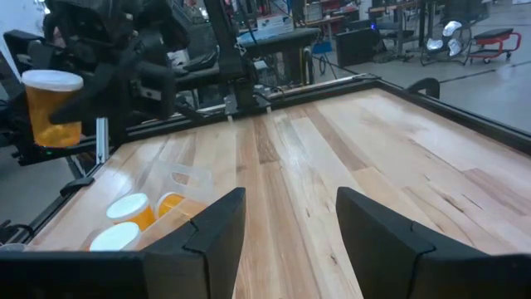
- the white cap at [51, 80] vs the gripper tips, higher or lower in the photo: Higher.
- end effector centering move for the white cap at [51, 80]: Left 20 centimeters; up 3 centimeters.
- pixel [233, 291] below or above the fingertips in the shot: Below.
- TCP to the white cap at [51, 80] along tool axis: 15 centimeters.
